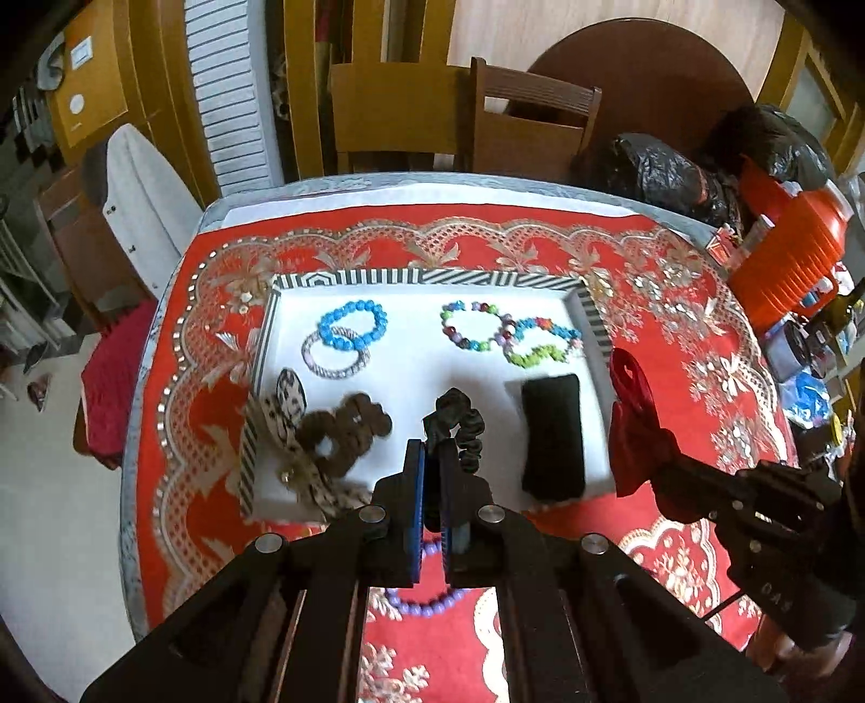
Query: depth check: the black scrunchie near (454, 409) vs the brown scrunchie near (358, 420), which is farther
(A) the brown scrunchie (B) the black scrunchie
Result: (A) the brown scrunchie
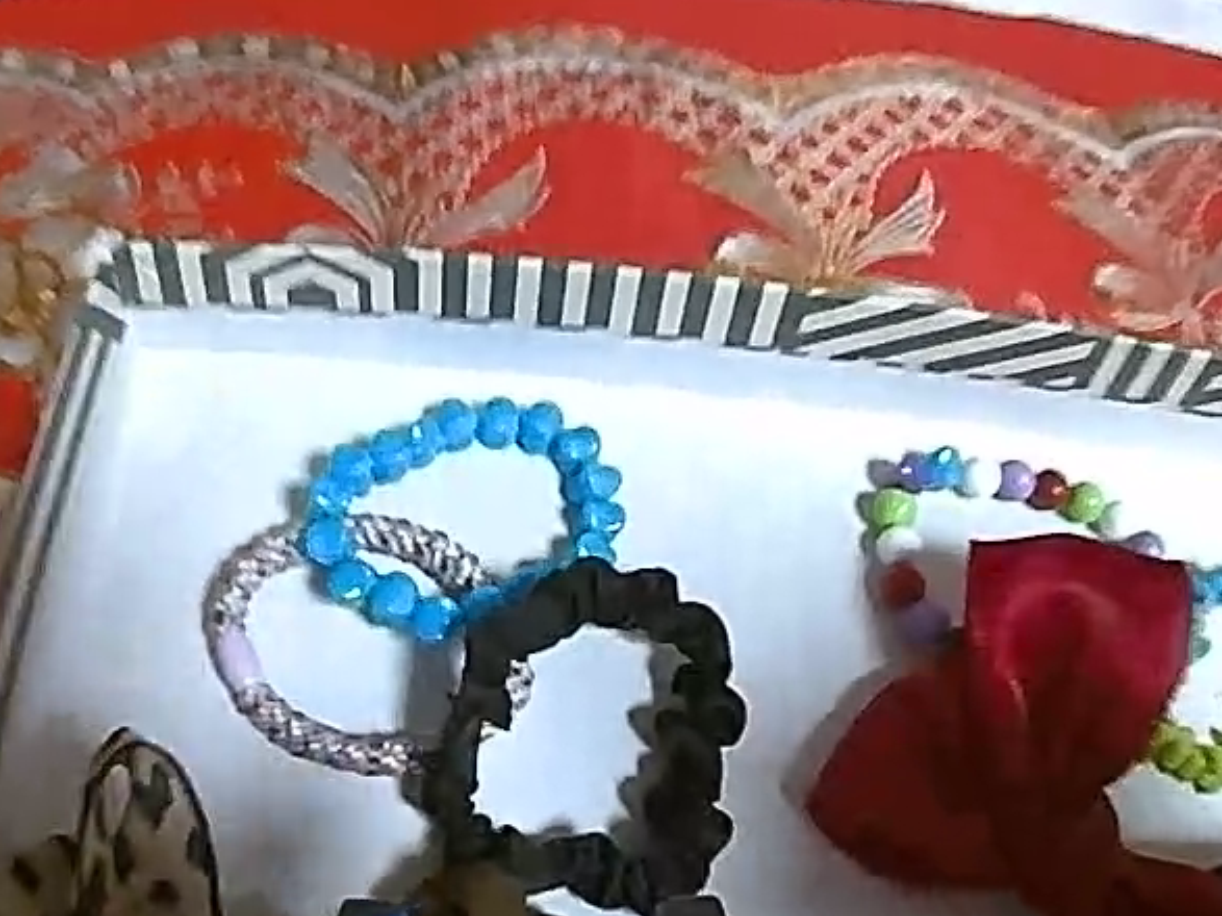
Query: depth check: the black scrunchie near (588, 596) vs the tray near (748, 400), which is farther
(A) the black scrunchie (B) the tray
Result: (B) the tray
